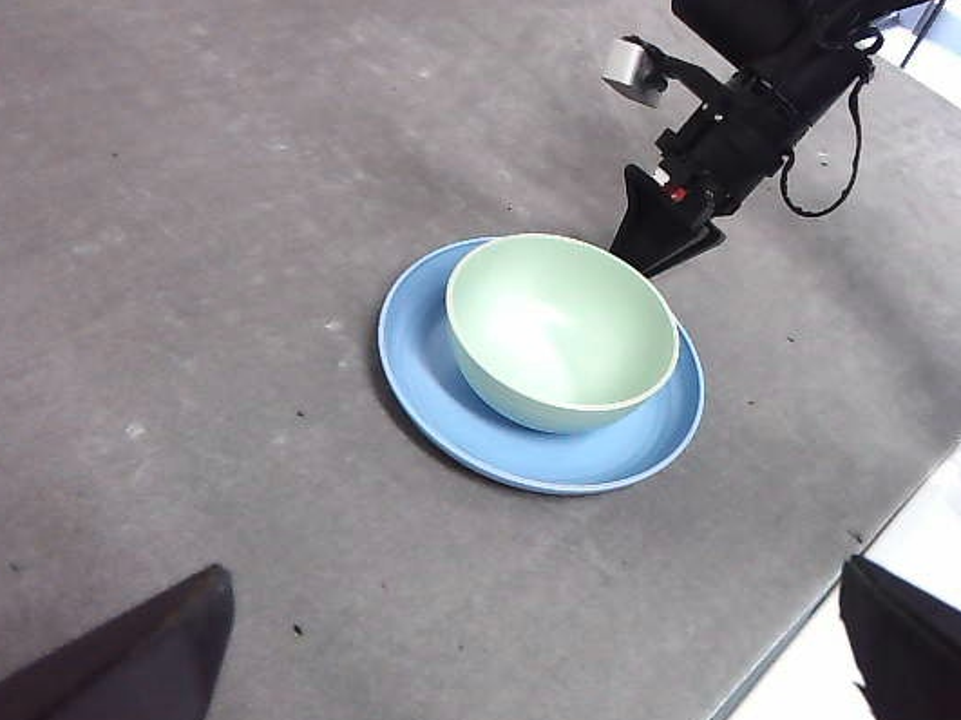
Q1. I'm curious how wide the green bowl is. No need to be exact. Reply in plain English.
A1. I'd put it at 0.14 m.

